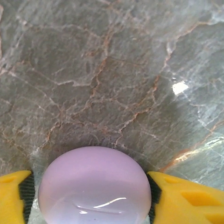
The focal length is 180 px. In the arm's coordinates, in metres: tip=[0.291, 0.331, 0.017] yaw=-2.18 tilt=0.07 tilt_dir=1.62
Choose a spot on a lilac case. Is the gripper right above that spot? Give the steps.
Lilac case: at (94, 184)
Spot straight below the gripper: (89, 179)
Gap right in the image: about 0.002 m
Gap up in the image: about 0.011 m (as if seen from straight overhead; perspective puts the point's pixel below the landing spot)
Image right, in the arm's axes = (cos(yaw), sin(yaw)) = (cos(-2.18), sin(-2.18)) = (-0.572, -0.820)
Image up, in the arm's axes = (-sin(yaw), cos(yaw)) = (0.820, -0.572)
Move = gap right * image right + gap up * image up = 0.002 * (-0.572, -0.820) + 0.011 * (0.820, -0.572) = (0.008, -0.008) m
New position = tip + move = (0.291, 0.331) + (0.008, -0.008) = (0.299, 0.323) m
Distance to move = sqrt(0.008^2 + (-0.008)^2) = 0.011 m
Lined up (within 0.02 m)? 0.011 < 0.02, so yes
